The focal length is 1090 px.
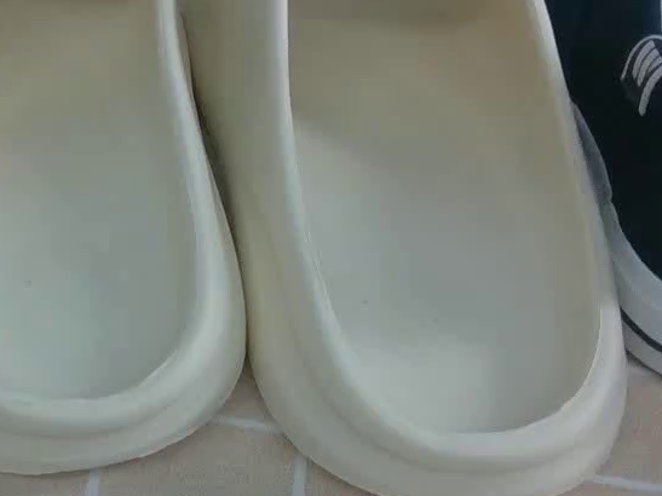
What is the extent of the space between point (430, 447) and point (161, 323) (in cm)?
7.0

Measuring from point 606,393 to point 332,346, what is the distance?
72 mm

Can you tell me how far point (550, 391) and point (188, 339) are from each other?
86mm

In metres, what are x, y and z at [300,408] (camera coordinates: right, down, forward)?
(-0.007, 0.038, 0.261)

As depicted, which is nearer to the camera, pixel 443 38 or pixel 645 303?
pixel 645 303

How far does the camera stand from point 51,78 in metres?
0.34

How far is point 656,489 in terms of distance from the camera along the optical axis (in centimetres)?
27.7

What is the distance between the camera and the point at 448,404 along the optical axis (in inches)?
10.53

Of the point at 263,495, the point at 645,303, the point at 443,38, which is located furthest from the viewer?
the point at 443,38

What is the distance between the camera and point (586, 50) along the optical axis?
0.33 meters

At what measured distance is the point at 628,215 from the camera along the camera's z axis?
0.994 ft

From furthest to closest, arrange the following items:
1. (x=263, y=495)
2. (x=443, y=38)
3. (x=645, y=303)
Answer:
1. (x=443, y=38)
2. (x=645, y=303)
3. (x=263, y=495)

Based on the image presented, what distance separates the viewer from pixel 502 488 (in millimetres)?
268

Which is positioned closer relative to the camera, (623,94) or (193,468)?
(193,468)

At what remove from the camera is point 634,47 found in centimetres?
30.8

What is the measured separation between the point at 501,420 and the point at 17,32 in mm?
202

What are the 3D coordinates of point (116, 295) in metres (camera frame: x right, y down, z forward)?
(-0.054, 0.012, 0.271)

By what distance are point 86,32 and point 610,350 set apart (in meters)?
0.19

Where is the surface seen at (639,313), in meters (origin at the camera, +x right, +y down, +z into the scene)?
(0.081, 0.018, 0.304)

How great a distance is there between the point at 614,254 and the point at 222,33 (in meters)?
0.13

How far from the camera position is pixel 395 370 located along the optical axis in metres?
0.27

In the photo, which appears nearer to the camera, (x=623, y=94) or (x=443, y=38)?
(x=623, y=94)

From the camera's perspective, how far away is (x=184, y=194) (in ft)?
0.92
